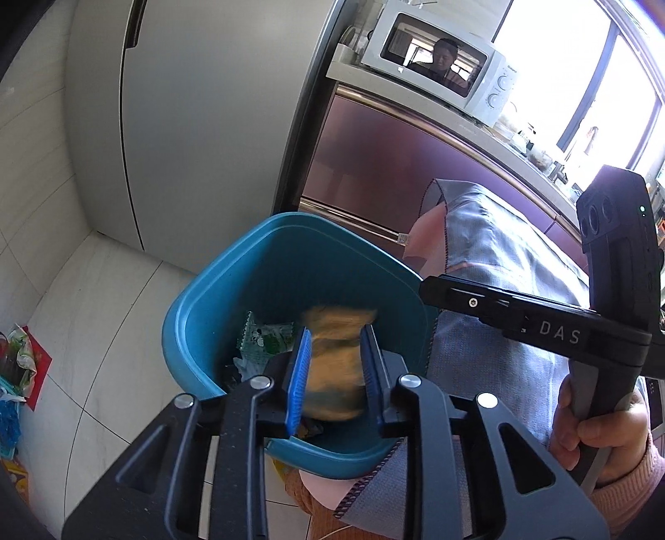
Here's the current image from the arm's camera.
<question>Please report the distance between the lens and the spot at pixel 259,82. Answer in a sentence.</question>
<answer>From the viewpoint of this photo, the spot at pixel 259,82 is 38.0 centimetres away.</answer>
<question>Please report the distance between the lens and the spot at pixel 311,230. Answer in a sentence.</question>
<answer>From the viewpoint of this photo, the spot at pixel 311,230 is 25.6 centimetres away.</answer>
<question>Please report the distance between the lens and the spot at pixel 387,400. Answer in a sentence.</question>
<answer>From the viewpoint of this photo, the spot at pixel 387,400 is 7.3 centimetres away.</answer>
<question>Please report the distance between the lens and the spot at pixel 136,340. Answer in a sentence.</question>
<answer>From the viewpoint of this photo, the spot at pixel 136,340 is 65.1 centimetres away.</answer>
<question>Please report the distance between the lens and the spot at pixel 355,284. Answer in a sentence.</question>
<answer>From the viewpoint of this photo, the spot at pixel 355,284 is 27.4 centimetres away.</answer>
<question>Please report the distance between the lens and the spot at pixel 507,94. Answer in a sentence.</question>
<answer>From the viewpoint of this photo, the spot at pixel 507,94 is 50.6 centimetres away.</answer>
